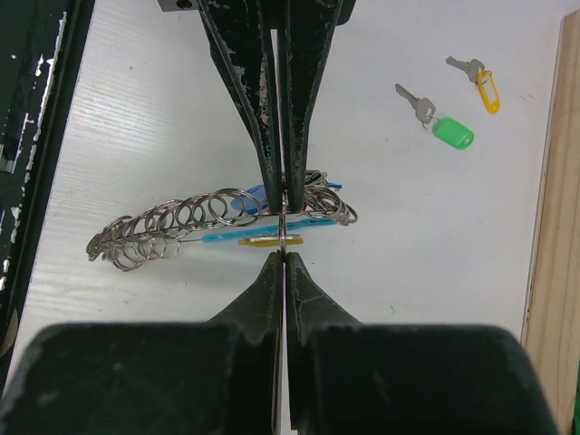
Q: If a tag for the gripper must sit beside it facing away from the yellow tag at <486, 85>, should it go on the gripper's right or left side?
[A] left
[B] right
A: A
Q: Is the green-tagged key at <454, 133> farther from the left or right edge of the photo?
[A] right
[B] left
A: B
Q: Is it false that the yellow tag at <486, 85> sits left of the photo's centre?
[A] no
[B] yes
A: B
